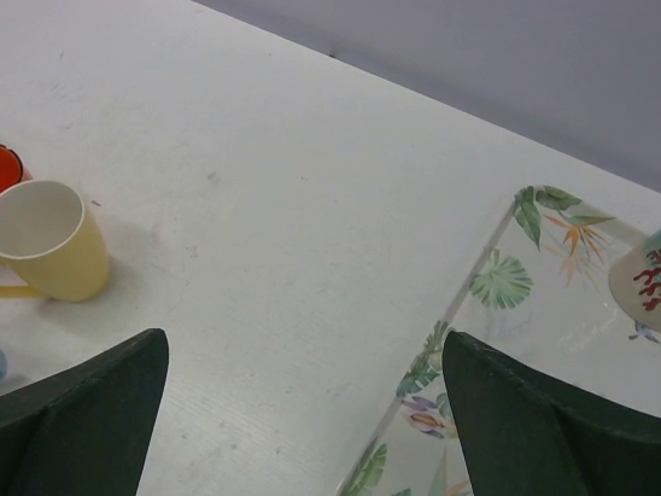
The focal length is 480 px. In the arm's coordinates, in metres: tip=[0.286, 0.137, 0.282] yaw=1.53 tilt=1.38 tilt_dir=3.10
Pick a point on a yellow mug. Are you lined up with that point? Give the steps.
Yellow mug: pixel (40, 231)
Going straight down, the gripper lands at: (296, 468)
Gap right in the picture ≈ -0.238 m
Gap up in the picture ≈ 0.191 m
Picture right, in the arm's axes = (cos(yaw), sin(yaw)) = (cos(1.53), sin(1.53)) = (0.041, 0.999)
Picture up, in the arm's axes = (-sin(yaw), cos(yaw)) = (-0.999, 0.041)
Move = gap right × picture right + gap up × picture up = -0.238 × (0.041, 0.999) + 0.191 × (-0.999, 0.041) = (-0.201, -0.230) m
New position = tip + move = (0.286, 0.137) + (-0.201, -0.230) = (0.085, -0.093) m
Length of the move = √((-0.201)² + (-0.230)²) = 0.305 m
Lined up (within 0.02 m)? 0.305 ≥ 0.02, so no
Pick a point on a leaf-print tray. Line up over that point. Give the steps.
Leaf-print tray: pixel (536, 299)
Going straight down, the gripper lands at: (296, 468)
Gap right in the picture ≈ 0.240 m
Gap up in the picture ≈ 0.162 m
Picture right, in the arm's axes = (cos(yaw), sin(yaw)) = (cos(1.53), sin(1.53)) = (0.041, 0.999)
Picture up, in the arm's axes = (-sin(yaw), cos(yaw)) = (-0.999, 0.041)
Move = gap right × picture right + gap up × picture up = 0.240 × (0.041, 0.999) + 0.162 × (-0.999, 0.041) = (-0.152, 0.246) m
New position = tip + move = (0.286, 0.137) + (-0.152, 0.246) = (0.134, 0.383) m
Length of the move = √((-0.152)² + 0.246²) = 0.289 m
Lined up already (within 0.02 m)? 0.289 ≥ 0.02, so no
